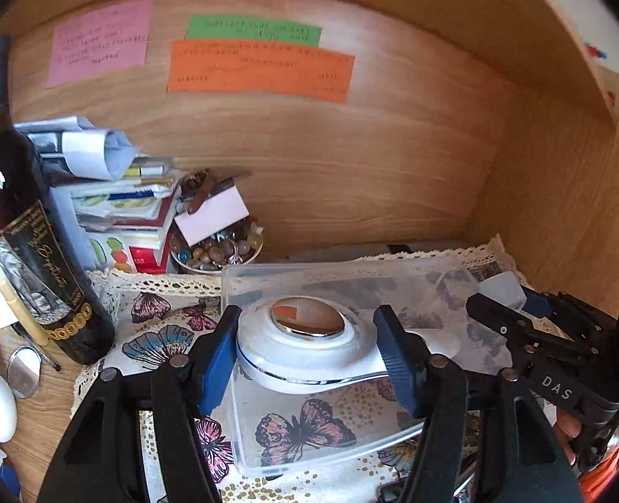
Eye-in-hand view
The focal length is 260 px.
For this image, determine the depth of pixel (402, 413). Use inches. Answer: approx. 7.5 in
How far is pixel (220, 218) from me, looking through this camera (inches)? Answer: approx. 9.6 in
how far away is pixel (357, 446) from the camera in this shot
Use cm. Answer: approx. 16.3 cm
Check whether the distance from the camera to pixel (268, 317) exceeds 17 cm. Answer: no
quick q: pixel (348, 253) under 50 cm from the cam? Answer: yes
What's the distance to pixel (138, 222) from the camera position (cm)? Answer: approx. 18.5 cm
